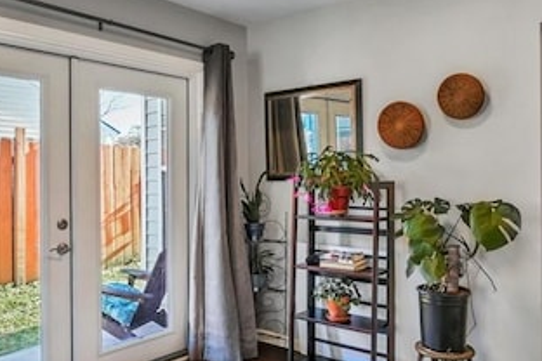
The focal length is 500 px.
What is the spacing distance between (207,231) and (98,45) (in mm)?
1343

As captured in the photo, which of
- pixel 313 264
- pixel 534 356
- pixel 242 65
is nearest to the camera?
pixel 534 356

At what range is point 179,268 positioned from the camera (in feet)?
11.3

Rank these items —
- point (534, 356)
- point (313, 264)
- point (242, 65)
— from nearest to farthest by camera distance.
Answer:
point (534, 356), point (313, 264), point (242, 65)

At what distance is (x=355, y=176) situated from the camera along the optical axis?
2.91 m

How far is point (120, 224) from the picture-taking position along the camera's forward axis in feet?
10.2

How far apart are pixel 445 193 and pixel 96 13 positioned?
229 cm

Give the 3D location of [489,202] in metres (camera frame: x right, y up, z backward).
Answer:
(1.19, -0.12, -2.74)

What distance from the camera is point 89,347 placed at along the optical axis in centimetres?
291

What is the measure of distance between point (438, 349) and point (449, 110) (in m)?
1.31

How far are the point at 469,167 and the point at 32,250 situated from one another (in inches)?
97.2

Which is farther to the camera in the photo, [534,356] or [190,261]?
[190,261]

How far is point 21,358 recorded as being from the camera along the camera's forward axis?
2646 mm

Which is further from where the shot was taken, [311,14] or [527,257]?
[311,14]

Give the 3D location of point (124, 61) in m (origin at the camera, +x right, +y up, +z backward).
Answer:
(-0.90, 0.73, -3.06)

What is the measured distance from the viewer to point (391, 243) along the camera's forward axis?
2.93 m

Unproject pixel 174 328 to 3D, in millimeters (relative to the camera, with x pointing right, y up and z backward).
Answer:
(-669, -1034, -3419)

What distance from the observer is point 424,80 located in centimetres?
301

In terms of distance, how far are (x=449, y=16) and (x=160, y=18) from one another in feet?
5.83

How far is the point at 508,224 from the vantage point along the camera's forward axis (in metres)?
2.52

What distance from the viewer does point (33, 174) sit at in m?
2.68

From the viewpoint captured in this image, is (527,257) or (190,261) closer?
(527,257)

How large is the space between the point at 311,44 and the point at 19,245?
7.40 ft
